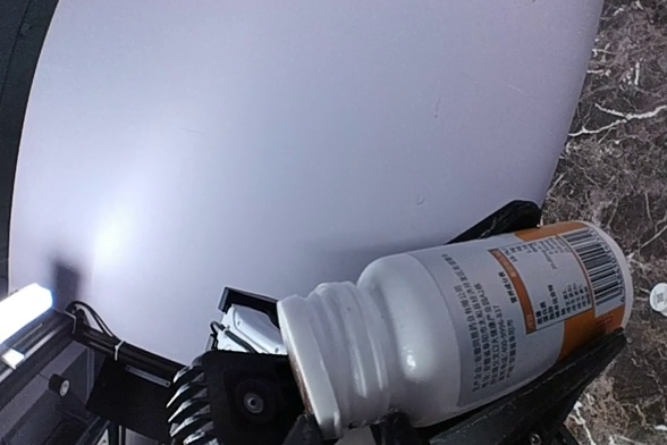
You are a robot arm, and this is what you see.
Suppose a light puff of air blows the white cap at (x=666, y=297) slightly toward the camera's left. Do the white cap at (x=666, y=297) and the bottle at (x=442, y=329) end up further apart or closer together? closer together
If you guide a person sharing the camera's view toward the white cap at (x=666, y=297) by clock directions, with 12 straight ahead, is it closer to 9 o'clock or 3 o'clock? 3 o'clock
To get the bottle at (x=442, y=329) centred in the shot as soon as possible, should the camera turn left or right? right
